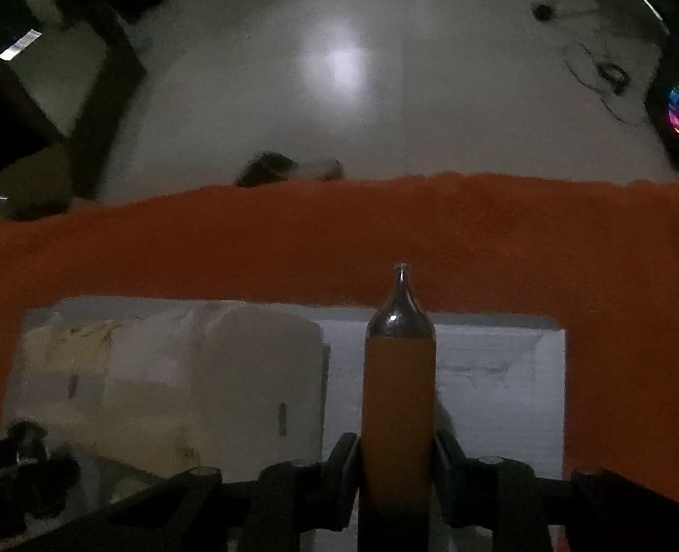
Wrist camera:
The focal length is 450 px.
camera to the point at (151, 333) distance pls
[inches] Leave out the unit.
Answer: 6.6
When you look at this picture and think about how far things are from the camera, which would you say is nearer, the point at (259, 540) or the point at (502, 64)?
Answer: point at (259, 540)
In this picture, how far from the camera is the point at (588, 198), in inches? Leave out the unit.
Answer: 10.2
If you measured from the camera, how much farther would the point at (94, 256) be than the point at (185, 372), in inches? Leave out the unit.
Answer: 7.3
What's the camera depth reading for the point at (648, 341), in inches? Leave out the unit.
Answer: 8.3
Any idea how far the point at (151, 333) is from the point at (259, 540), in inches? Leave out the unit.
Answer: 4.8
